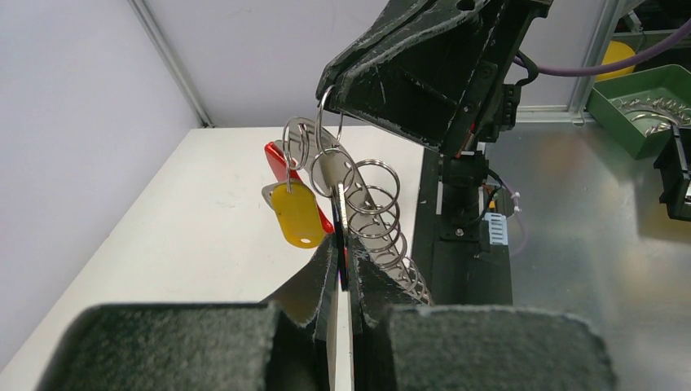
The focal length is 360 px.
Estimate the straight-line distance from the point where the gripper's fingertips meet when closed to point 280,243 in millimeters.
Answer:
583

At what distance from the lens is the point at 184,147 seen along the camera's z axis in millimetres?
1000

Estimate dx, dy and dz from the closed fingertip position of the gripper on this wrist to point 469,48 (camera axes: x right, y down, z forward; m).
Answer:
(0.060, -0.091, 0.022)

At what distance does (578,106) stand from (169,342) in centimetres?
95.2

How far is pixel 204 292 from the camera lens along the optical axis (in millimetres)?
665

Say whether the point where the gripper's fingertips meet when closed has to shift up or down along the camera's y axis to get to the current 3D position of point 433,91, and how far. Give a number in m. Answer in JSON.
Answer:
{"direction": "up", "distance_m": 0.070}

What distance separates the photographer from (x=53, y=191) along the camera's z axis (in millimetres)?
693

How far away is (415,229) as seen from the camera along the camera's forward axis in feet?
2.219

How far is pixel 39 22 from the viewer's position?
2.149 feet

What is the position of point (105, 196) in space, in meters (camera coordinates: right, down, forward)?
(-0.561, -0.004, 0.804)

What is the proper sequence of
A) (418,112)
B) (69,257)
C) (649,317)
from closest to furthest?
(418,112), (649,317), (69,257)

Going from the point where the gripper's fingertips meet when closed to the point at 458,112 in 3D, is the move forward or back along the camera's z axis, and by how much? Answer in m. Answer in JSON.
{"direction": "forward", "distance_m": 0.030}

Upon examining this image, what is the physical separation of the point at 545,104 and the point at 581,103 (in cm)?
7.2

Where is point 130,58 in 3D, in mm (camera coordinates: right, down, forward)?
(-529, -339, 845)

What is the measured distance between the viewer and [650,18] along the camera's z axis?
1.925 metres

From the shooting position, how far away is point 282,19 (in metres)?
0.803

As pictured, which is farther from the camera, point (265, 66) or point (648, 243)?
point (265, 66)

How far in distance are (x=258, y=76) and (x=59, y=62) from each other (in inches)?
16.33

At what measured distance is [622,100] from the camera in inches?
31.03

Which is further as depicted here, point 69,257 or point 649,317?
point 69,257

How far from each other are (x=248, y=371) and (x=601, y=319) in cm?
63.5

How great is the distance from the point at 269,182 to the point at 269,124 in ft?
0.903

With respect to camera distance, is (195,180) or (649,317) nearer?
(649,317)

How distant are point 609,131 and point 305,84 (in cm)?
70.3

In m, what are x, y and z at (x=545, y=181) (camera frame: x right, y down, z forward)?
(0.388, -0.034, 0.696)

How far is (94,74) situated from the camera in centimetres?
75.9

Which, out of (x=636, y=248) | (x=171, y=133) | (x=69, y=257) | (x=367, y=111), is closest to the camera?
(x=367, y=111)
